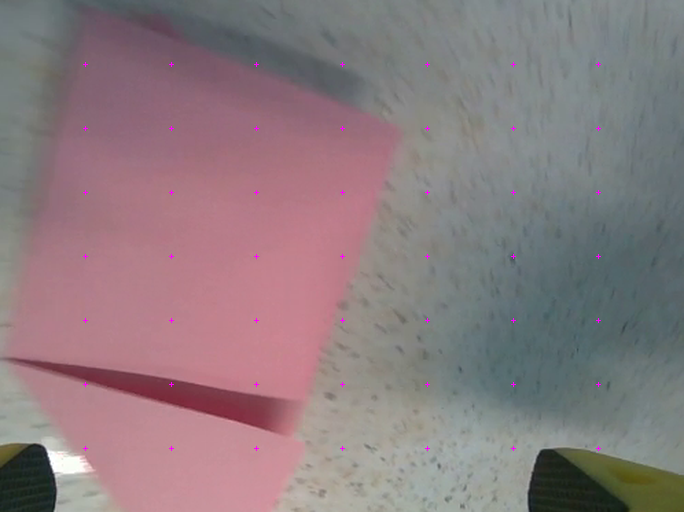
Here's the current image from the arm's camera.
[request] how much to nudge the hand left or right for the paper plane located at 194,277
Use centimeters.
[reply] 3.0 centimeters to the left
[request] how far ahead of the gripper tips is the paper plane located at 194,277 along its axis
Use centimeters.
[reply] 8.1 centimeters
